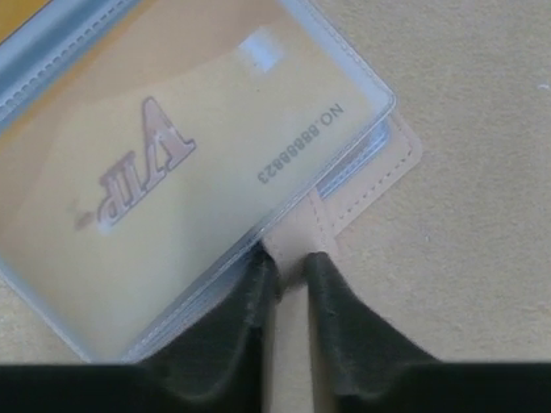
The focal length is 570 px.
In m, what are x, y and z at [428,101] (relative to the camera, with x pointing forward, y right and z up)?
(0.157, 0.042, 0.029)

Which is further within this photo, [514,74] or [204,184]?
[514,74]

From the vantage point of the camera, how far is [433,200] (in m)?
0.16

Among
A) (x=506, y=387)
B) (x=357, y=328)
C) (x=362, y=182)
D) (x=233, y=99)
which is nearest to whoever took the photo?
(x=506, y=387)

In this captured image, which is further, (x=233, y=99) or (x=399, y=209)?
(x=399, y=209)

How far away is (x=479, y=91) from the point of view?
0.521 feet

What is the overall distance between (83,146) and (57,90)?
14 mm

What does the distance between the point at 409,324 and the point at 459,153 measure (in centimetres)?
5.4

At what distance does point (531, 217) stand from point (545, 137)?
0.081 feet

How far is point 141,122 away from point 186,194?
0.061ft

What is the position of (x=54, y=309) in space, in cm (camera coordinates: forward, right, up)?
(13.2, -5.0, -2.4)

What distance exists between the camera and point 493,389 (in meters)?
0.03

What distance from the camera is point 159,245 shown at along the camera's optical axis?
132 mm

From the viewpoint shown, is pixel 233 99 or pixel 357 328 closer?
pixel 357 328

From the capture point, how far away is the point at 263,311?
0.340 feet

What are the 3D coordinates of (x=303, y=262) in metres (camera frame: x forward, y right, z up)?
(0.148, 0.007, -0.014)

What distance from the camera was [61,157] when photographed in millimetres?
129

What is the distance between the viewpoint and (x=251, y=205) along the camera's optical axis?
5.20 inches

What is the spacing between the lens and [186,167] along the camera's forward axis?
13.0cm

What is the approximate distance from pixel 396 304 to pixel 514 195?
0.05 meters

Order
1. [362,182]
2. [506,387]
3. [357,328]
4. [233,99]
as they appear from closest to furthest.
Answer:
[506,387] → [357,328] → [233,99] → [362,182]

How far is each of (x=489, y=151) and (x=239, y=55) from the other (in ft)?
0.27

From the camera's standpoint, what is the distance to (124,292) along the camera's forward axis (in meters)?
0.13
